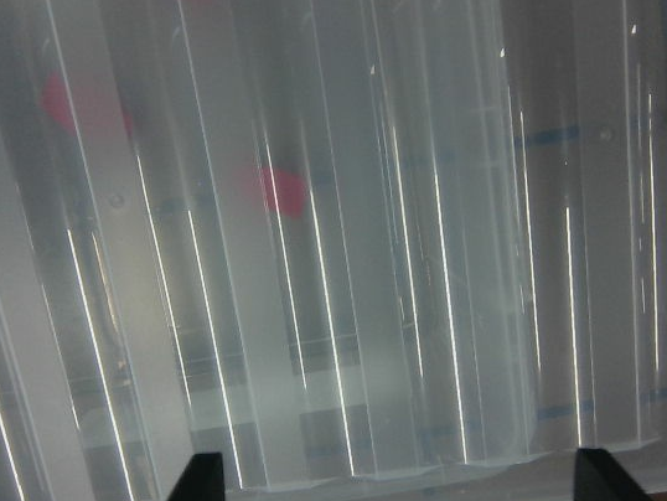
**Question:** Estimate the camera's range to the spot at <606, 487>. (in cm)
**Answer:** about 12.3 cm

**Question:** How far is the spot at <293, 196> from me, looking through this camera, in cm?
**Answer:** about 30.0 cm

**Question:** Tell me the distance from the camera to the spot at <244, 500>. (in cm)
**Answer:** about 33.3 cm

**Question:** Please tell me the depth of the spot at <530, 221> as seen from the camera. (in cm)
**Answer:** about 29.5 cm

**Question:** Estimate the distance from the camera to the spot at <314, 303>. (in cm)
**Answer:** about 31.2 cm

**Question:** Checking: how far is the spot at <661, 221> from my camera right now, in cm?
**Answer:** about 29.0 cm

